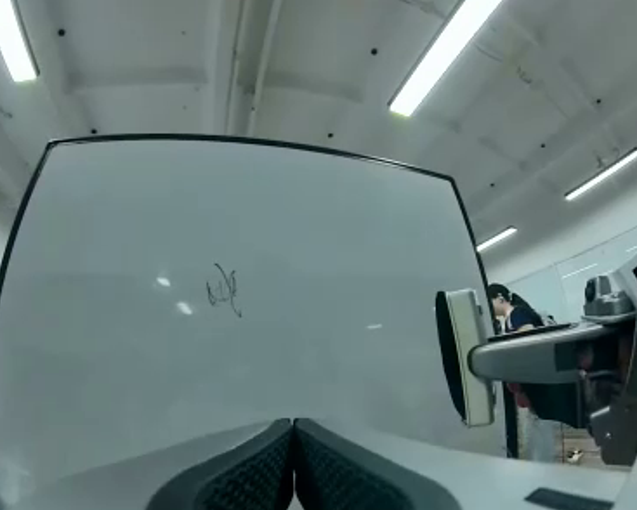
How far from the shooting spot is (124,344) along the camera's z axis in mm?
363

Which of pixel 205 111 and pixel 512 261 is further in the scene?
pixel 512 261

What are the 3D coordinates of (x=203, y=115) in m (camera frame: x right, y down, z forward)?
(-1.101, -1.442, 2.376)

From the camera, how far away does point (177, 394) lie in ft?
1.178

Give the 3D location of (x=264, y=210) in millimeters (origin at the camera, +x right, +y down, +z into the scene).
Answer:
(-118, -100, 575)

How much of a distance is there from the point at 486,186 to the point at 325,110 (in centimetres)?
288.0

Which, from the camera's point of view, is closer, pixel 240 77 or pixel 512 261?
pixel 240 77

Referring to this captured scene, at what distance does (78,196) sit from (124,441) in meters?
0.523

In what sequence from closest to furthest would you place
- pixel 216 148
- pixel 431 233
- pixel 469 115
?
pixel 216 148
pixel 431 233
pixel 469 115

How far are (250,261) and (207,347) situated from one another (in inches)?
7.50

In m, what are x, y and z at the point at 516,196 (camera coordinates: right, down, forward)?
(3.372, -1.074, 4.038)

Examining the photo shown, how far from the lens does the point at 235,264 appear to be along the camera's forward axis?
0.498m

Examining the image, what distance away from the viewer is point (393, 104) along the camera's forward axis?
73.77 inches

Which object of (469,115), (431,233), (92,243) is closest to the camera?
(92,243)

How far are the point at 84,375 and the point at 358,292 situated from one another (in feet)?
1.841

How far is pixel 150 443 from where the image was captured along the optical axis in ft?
1.004

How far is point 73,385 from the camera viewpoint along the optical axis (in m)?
0.298

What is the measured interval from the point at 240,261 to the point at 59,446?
1.611 feet

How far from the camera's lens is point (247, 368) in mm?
419

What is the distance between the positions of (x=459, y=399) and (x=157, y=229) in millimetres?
559

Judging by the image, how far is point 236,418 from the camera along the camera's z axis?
14.63 inches

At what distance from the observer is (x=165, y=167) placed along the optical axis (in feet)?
1.791

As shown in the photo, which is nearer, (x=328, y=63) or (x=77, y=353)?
(x=77, y=353)
